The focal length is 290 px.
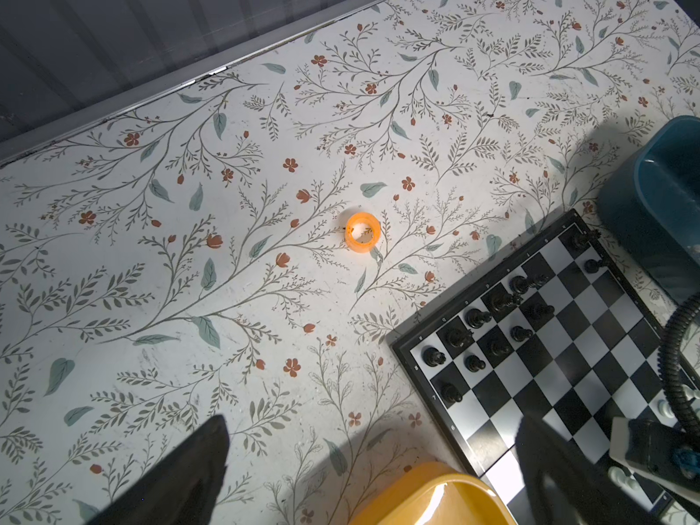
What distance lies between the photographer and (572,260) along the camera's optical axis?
1.081ft

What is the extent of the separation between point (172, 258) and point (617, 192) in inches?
20.04

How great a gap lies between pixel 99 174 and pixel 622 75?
2.337 ft

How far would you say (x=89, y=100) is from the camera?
37.7 cm

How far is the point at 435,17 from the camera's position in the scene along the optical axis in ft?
1.38

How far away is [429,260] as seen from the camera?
337 mm

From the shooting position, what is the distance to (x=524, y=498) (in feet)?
0.89

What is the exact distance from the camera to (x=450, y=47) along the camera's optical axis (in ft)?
1.34

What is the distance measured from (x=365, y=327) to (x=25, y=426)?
1.024ft

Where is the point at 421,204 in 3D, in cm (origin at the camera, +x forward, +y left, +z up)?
(35.3, -8.8, 6.5)

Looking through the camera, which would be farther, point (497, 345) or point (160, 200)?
point (160, 200)

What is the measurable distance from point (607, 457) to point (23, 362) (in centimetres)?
57.2

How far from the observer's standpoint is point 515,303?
277 millimetres

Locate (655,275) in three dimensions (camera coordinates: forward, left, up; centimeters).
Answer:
(33.6, -37.9, -1.6)

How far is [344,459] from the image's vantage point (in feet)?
0.94

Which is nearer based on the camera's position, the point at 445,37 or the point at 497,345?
the point at 497,345

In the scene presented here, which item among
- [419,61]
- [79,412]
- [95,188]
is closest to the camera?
[79,412]
